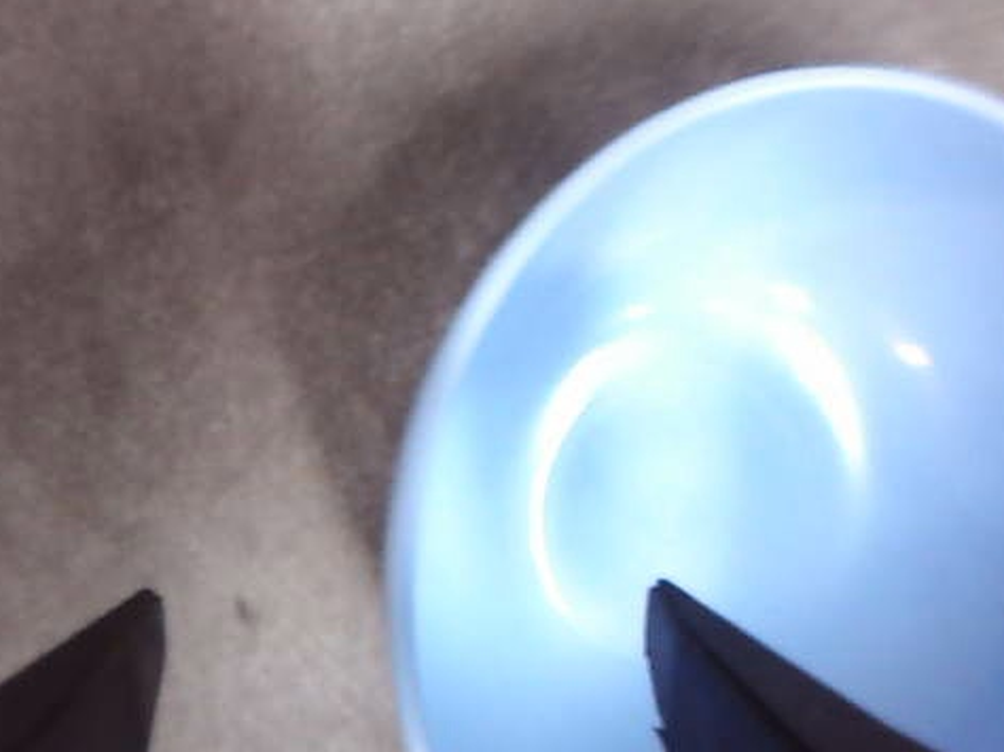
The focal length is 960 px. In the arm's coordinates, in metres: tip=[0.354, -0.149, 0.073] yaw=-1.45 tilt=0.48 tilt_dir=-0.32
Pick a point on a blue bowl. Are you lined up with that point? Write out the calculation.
Blue bowl: at (757, 371)
Where the gripper would land: (415, 613)
Offset right in the picture ≈ 0.073 m
Offset up in the picture ≈ 0.034 m
Picture right, in the arm's axes = (cos(yaw), sin(yaw)) = (cos(-1.45), sin(-1.45)) = (0.121, -0.993)
Picture up, in the arm's axes = (-sin(yaw), cos(yaw)) = (0.993, 0.121)
Move = offset right * picture right + offset up * picture up = 0.073 * (0.121, -0.993) + 0.034 * (0.993, 0.121) = (0.043, -0.068) m
Target = tip + move = (0.354, -0.149) + (0.043, -0.068) = (0.397, -0.217) m
Length of the move = sqrt(0.043^2 + (-0.068)^2) = 0.080 m
Lined up (within 0.02 m)? 0.080 >= 0.02, so no
